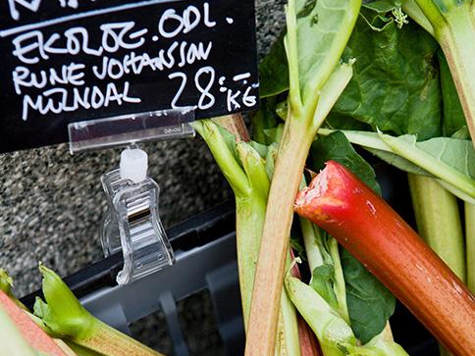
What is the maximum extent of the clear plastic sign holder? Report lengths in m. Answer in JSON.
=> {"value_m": 0.085}
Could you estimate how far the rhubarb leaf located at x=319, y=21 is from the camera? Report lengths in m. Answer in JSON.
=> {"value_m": 0.649}
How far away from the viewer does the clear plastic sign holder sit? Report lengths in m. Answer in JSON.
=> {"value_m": 0.668}
